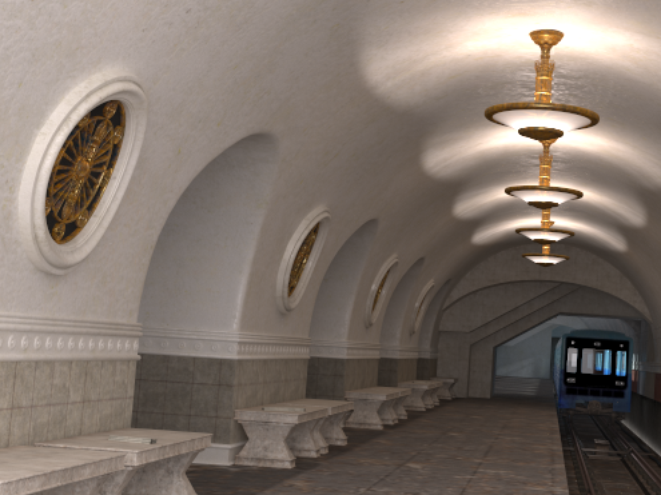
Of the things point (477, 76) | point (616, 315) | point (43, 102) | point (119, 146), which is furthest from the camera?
point (616, 315)

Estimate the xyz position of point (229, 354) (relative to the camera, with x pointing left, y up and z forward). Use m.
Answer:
(0.93, -0.99, 11.19)

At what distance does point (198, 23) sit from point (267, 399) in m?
6.02

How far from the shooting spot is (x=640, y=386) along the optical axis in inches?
1324

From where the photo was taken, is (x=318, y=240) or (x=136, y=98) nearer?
(x=136, y=98)

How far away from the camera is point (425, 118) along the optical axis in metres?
12.7

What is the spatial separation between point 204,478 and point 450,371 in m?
21.3

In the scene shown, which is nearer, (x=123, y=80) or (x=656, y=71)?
(x=123, y=80)

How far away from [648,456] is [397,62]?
1973 centimetres

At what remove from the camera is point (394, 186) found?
15.0 meters

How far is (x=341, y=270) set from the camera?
55.7ft

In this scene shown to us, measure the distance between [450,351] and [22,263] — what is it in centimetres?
2487

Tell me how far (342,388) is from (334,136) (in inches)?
256

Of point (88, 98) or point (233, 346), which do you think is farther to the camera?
point (233, 346)

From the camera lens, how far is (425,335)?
28.9 meters

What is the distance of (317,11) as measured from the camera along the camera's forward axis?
8314 millimetres

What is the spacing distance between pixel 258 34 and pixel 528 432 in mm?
11467

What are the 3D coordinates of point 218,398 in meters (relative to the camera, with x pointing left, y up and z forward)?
(1.03, -1.40, 11.17)

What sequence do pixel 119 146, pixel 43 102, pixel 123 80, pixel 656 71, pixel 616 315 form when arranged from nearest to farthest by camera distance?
pixel 43 102, pixel 123 80, pixel 119 146, pixel 656 71, pixel 616 315

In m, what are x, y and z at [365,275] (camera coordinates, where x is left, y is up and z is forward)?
(-0.51, -0.41, 17.24)

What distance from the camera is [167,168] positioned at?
8.28 metres

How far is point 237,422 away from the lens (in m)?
11.3

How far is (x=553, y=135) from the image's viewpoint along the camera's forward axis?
10.1 metres
